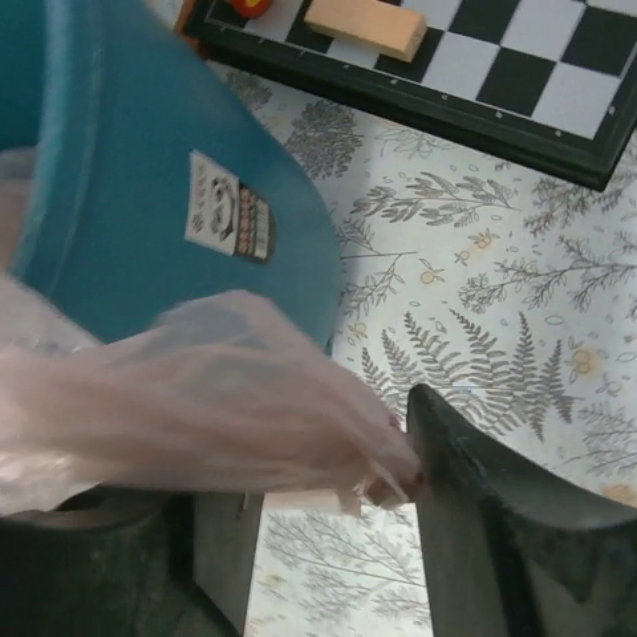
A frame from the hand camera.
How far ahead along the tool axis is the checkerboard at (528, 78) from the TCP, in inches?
9.4 inches.
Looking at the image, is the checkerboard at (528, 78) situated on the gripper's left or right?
Right.
